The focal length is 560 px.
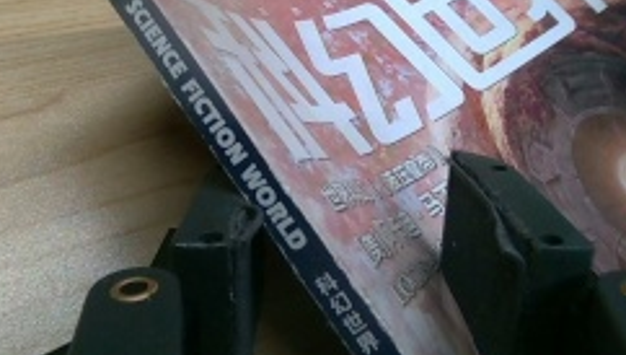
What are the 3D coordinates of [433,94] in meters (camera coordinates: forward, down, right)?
(0.141, -0.021, 0.030)

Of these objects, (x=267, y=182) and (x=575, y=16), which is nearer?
(x=267, y=182)

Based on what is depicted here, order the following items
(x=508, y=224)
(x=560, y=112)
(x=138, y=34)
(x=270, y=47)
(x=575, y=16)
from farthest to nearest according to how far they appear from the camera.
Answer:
1. (x=575, y=16)
2. (x=560, y=112)
3. (x=270, y=47)
4. (x=138, y=34)
5. (x=508, y=224)

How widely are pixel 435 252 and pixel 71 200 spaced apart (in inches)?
2.73

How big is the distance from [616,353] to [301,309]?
0.062 metres

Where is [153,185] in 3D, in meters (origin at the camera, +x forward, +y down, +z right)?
(0.114, 0.002, -0.033)

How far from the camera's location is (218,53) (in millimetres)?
103

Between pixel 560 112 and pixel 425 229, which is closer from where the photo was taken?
pixel 425 229

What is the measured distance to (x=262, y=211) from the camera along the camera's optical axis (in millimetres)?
80

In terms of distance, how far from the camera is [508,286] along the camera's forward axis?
7.6 cm

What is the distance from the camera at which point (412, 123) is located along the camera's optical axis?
0.425 ft

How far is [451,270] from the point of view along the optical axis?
0.316 feet

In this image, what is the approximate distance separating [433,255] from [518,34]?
9.7 cm

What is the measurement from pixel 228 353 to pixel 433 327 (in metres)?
0.037

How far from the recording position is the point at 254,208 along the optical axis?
0.262 feet

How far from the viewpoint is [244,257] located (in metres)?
0.073

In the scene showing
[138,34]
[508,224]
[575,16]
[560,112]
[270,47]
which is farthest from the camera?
[575,16]

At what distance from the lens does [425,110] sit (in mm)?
135

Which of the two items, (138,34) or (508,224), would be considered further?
(138,34)

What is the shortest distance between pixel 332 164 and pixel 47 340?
0.057m

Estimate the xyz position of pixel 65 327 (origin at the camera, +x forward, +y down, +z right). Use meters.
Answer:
(0.094, 0.025, -0.042)

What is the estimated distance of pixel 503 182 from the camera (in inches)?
3.38

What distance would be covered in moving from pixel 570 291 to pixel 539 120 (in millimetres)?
89
